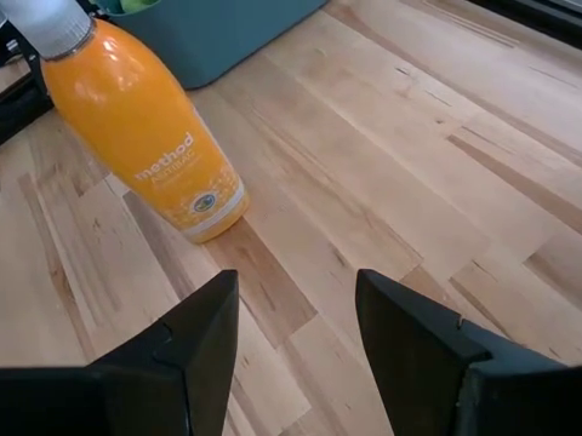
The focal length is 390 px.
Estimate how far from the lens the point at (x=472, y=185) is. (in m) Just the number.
0.324
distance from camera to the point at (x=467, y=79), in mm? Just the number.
373
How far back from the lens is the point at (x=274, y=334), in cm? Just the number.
30.4
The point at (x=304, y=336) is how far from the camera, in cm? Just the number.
29.9
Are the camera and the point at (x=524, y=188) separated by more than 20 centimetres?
yes
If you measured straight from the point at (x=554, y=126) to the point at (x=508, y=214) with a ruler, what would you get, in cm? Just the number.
9.1
